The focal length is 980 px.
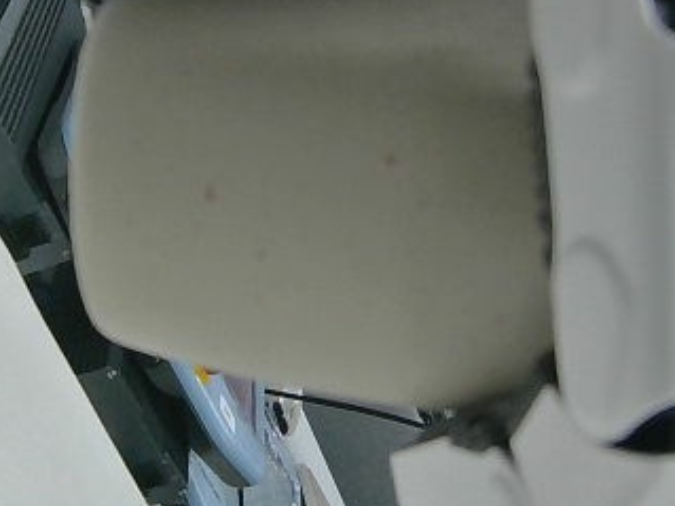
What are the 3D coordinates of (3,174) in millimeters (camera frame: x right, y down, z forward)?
(-182, -42, 520)

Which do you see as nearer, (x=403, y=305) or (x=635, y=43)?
(x=635, y=43)

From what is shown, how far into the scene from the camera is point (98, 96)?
116 millimetres

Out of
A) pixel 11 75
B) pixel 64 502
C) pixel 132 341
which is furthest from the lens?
pixel 11 75

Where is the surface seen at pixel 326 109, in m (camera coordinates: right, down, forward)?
(-0.001, -0.015, 0.103)

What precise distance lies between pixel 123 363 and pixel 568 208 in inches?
20.83

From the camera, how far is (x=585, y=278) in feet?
0.270

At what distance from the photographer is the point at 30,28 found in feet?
1.944

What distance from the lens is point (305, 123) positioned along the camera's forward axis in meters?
0.104

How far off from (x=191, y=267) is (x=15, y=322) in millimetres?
332

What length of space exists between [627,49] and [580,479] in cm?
4.0

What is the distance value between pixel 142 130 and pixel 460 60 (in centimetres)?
3.8

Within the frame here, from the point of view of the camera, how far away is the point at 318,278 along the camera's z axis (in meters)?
0.106

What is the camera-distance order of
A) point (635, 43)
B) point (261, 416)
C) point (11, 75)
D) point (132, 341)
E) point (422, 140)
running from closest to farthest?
point (635, 43)
point (422, 140)
point (132, 341)
point (11, 75)
point (261, 416)

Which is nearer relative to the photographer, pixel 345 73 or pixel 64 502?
pixel 345 73

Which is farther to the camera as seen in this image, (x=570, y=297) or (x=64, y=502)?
(x=64, y=502)

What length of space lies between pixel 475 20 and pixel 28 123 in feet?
1.599

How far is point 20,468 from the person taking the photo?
0.389m

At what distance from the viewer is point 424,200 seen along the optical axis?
0.330 feet

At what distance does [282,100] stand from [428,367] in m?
0.033

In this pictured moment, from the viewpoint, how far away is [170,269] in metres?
0.115

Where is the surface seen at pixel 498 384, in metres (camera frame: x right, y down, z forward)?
(0.017, 0.014, 0.107)

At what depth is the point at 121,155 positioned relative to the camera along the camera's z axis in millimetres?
114
